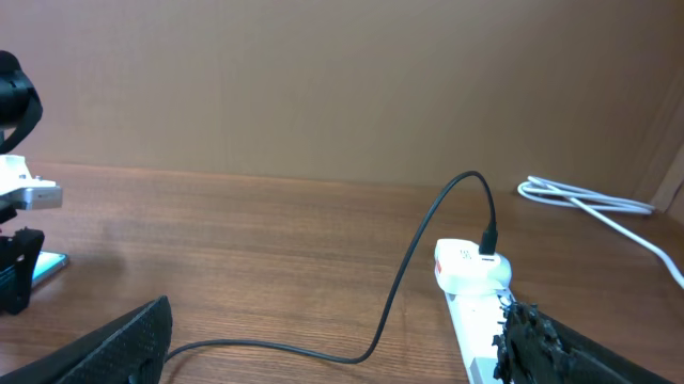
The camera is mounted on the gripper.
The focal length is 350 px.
* **side shift to align with the phone at pixel x=53, y=261:** left by 31.5 centimetres
* **the phone at pixel x=53, y=261 depth (from camera):** 37.7 centimetres
